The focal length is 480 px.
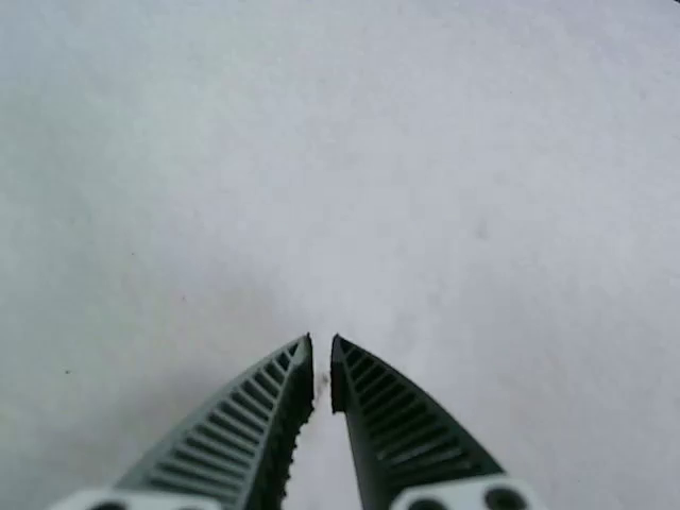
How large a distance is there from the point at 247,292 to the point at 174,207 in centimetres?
4.2

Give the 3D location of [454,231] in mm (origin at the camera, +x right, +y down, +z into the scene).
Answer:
(46, -10, 195)

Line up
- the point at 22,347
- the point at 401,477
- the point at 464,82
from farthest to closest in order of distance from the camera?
the point at 464,82 > the point at 22,347 > the point at 401,477

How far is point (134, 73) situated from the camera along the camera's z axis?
0.194 meters

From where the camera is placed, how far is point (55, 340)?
6.04 inches

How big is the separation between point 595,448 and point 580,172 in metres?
0.117

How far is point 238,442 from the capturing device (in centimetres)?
8.7

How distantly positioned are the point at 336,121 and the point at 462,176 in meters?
0.059

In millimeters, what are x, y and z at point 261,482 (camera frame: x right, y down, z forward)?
(-13, 39, 83)

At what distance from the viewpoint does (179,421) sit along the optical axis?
0.495ft

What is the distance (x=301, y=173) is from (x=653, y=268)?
6.10 inches

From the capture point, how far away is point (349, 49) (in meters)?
0.219

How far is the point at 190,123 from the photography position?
0.190 meters

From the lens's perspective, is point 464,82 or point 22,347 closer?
point 22,347

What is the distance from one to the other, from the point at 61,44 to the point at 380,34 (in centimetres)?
13.6

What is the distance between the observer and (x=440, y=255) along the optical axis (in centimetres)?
19.0

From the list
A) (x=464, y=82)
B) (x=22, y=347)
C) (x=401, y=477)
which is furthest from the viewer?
(x=464, y=82)

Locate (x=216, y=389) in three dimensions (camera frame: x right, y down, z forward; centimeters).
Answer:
(-4.0, 4.3, 15.7)

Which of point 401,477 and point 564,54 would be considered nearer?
point 401,477

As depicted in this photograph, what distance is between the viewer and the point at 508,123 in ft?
0.723

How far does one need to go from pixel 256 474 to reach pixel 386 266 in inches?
4.40

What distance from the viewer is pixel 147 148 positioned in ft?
0.601

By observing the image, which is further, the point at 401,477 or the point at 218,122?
the point at 218,122
